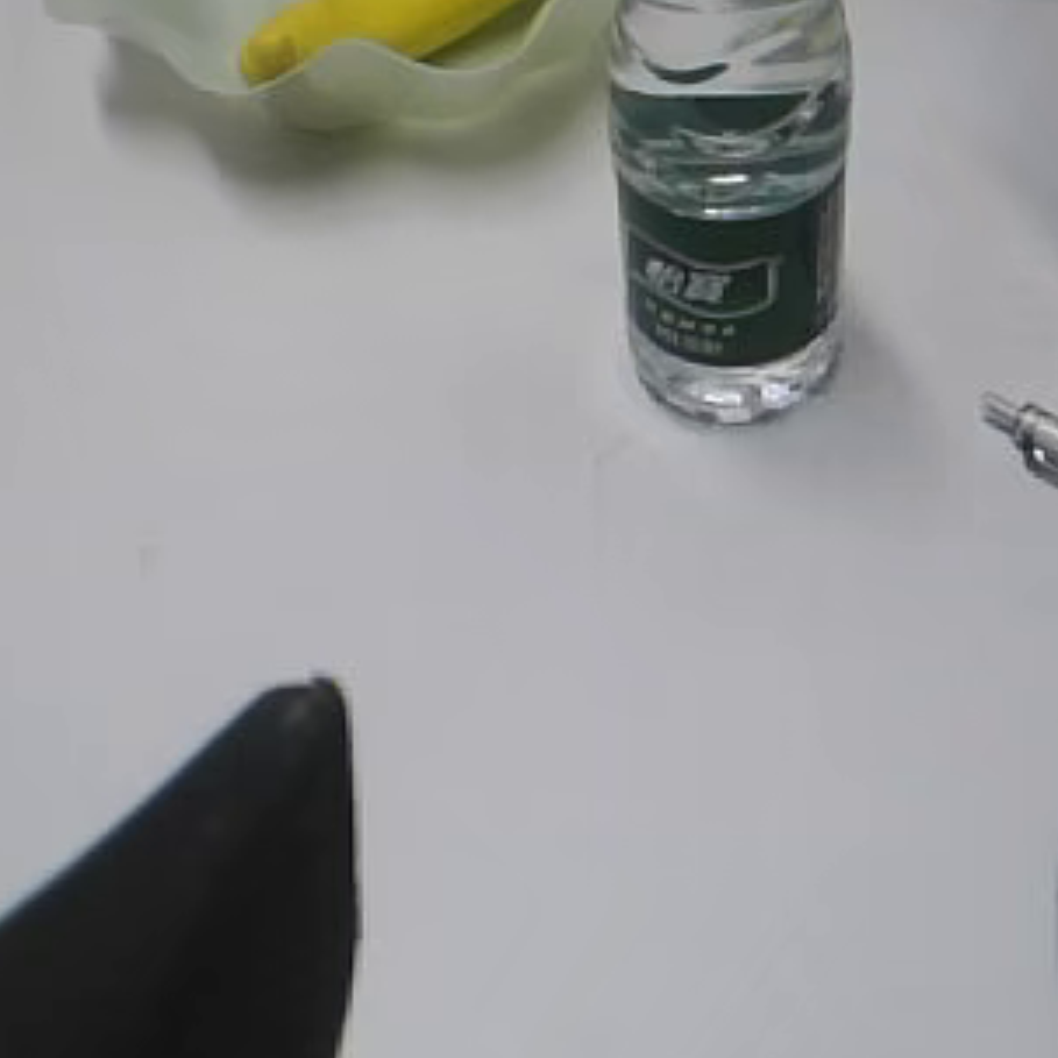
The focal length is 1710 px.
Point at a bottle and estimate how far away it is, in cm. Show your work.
Pixel: (731, 61)
Edge pixels: (612, 96), (850, 96)
Size in pixels = 850 − 612 = 238 px
Physical size ≈ 5.4 cm
Distance = focal length × physical size ÷ size in pixels = 1710 × 5.4 ÷ 238 = 38.8 cm
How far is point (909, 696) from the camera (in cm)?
40.0
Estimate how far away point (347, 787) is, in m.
0.12
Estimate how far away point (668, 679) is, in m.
0.41
